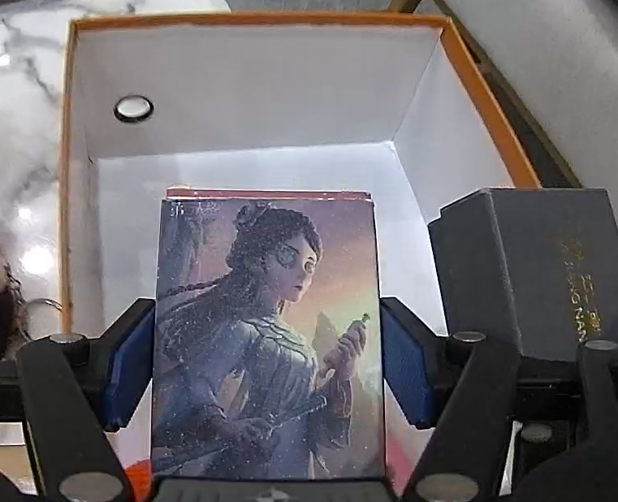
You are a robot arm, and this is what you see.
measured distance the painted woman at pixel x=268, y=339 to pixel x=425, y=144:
0.26 m
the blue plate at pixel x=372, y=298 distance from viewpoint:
no blue plate in view
